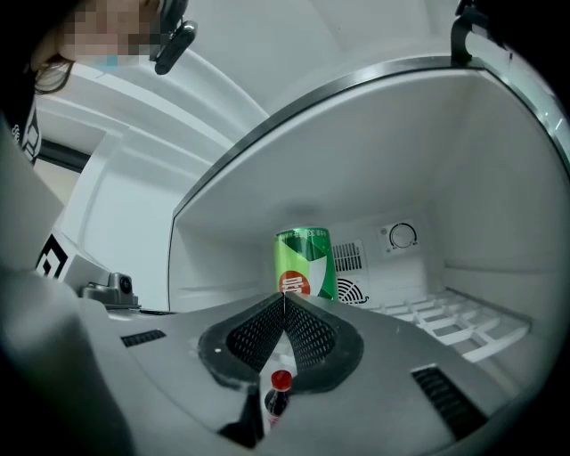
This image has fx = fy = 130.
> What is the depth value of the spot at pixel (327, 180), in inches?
4.6in
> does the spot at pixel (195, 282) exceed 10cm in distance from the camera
yep
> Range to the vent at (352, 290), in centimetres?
20.5cm
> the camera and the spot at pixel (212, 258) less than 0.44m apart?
yep
